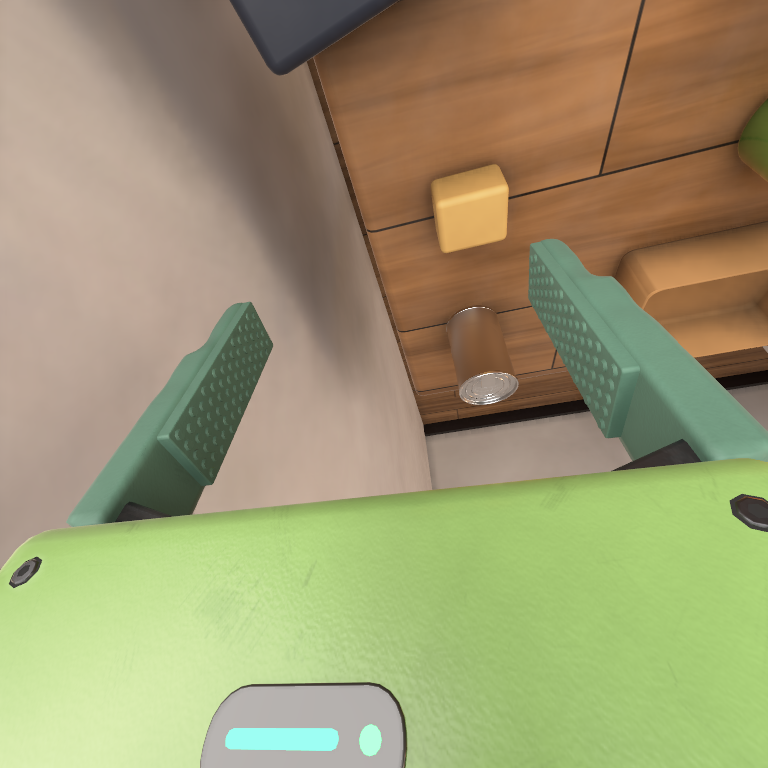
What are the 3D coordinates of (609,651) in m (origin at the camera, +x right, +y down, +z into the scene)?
(0.020, 0.024, 0.033)

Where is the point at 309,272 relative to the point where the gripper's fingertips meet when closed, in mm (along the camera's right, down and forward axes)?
(-119, -143, 438)

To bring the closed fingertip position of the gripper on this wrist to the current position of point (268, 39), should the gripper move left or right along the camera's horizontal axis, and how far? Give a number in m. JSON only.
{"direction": "left", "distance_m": 0.060}

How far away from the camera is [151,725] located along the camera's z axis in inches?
1.44

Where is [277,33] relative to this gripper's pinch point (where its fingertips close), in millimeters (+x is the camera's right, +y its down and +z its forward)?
(-55, -143, 42)

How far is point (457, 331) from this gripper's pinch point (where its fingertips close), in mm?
283

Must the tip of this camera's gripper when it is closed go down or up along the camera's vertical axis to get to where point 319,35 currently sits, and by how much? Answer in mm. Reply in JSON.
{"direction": "up", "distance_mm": 143}

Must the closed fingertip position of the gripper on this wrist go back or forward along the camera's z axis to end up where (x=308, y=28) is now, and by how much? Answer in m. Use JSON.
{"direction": "forward", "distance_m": 0.041}

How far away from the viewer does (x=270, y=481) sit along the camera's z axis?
348mm

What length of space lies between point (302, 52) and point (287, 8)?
1.7 cm

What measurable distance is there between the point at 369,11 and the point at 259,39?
0.186ft

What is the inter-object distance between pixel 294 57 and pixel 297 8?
1.9cm

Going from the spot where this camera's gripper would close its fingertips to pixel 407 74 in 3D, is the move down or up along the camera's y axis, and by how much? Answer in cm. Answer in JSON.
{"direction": "up", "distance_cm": 17.0}

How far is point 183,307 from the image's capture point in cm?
27.0

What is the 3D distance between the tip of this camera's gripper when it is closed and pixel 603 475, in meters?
0.109

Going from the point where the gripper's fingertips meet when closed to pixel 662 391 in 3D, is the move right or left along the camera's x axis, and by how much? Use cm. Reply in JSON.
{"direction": "right", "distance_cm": 5.0}

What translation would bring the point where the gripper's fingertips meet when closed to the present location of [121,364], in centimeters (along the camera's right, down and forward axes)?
(-15.0, 2.1, 6.6)

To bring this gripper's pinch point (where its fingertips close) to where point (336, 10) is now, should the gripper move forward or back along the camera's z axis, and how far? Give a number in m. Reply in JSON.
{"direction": "forward", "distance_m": 0.036}

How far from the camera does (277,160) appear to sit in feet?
1.725

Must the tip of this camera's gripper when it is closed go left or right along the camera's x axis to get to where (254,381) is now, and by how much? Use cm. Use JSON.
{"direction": "left", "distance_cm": 5.0}
